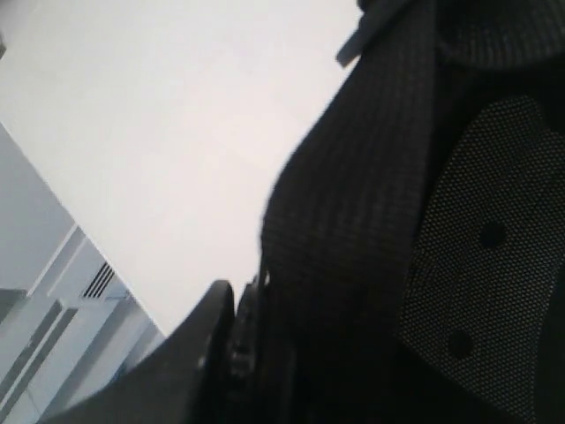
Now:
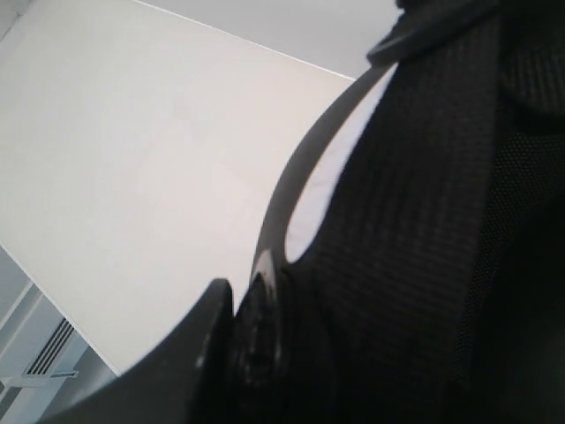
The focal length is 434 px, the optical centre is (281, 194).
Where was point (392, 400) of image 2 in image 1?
on the gripper
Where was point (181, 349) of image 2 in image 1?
on the gripper
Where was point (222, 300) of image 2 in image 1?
on the gripper
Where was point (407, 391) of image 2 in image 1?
on the gripper
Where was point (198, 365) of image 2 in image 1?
on the gripper
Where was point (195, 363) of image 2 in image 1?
on the gripper
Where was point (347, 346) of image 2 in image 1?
on the gripper
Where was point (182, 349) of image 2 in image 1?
on the gripper
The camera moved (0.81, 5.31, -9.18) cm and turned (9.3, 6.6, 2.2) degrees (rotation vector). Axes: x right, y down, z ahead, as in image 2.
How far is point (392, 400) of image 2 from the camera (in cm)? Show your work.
Same point in image 1: it moves with the camera, so can't triangulate
Depth ≈ 6.4 cm
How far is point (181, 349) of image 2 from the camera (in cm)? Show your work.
Same point in image 1: it moves with the camera, so can't triangulate
Depth ≈ 8.1 cm
